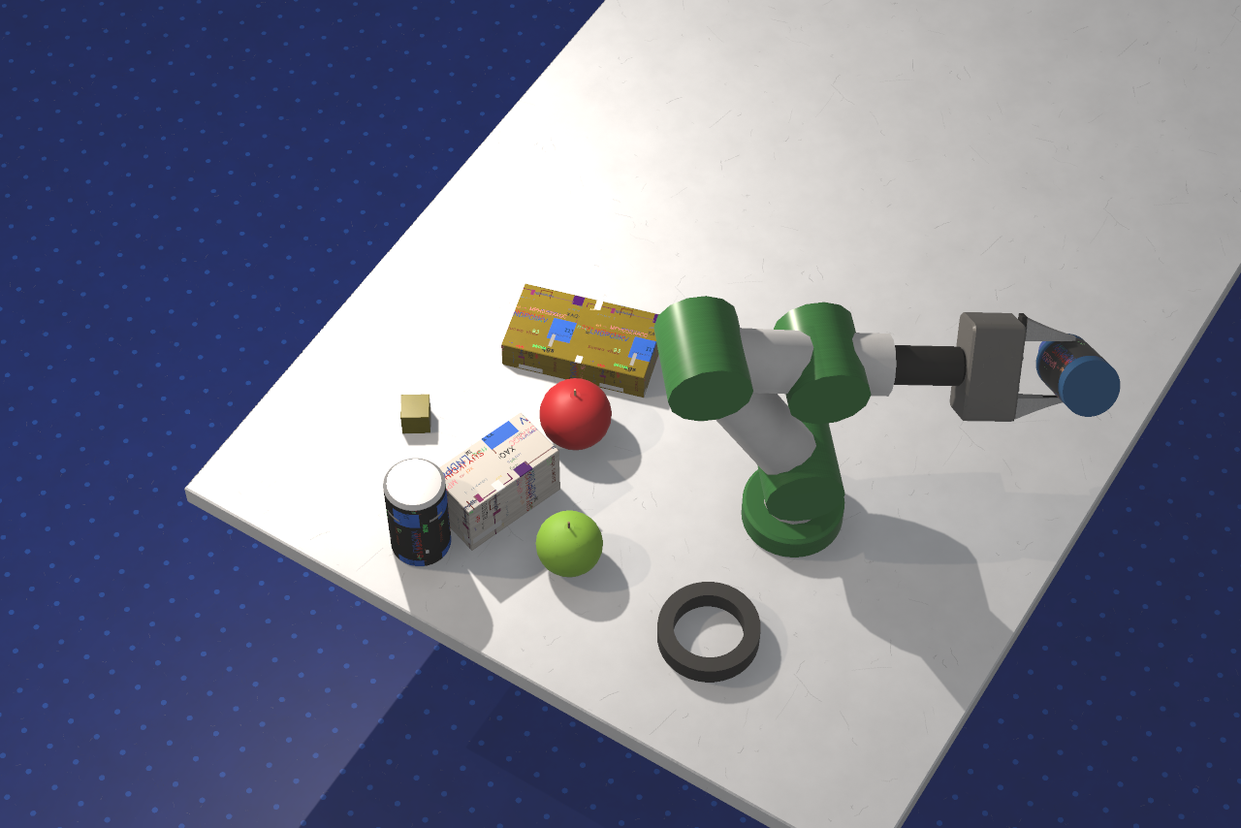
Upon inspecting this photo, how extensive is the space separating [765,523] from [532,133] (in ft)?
2.117

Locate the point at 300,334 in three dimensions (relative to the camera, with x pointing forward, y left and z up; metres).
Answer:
(3.750, 0.477, 0.119)

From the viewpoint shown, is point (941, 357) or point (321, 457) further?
point (321, 457)

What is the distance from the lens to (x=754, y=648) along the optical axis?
265.9 cm

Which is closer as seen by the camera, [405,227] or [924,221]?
[924,221]

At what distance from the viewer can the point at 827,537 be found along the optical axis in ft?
8.979

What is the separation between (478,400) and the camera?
2869mm

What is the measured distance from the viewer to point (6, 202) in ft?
12.771

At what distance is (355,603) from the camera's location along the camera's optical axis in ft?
11.438

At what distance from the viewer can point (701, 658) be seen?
104.40 inches

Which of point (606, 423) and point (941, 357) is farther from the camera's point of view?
point (606, 423)

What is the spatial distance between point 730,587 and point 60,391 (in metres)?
1.380

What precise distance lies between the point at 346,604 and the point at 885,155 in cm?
99.8

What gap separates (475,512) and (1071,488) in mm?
666

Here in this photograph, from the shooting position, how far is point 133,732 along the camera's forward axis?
337.2cm

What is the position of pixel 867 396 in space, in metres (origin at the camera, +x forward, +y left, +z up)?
(2.554, -0.250, 0.018)

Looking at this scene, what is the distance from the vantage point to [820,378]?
8.257 ft
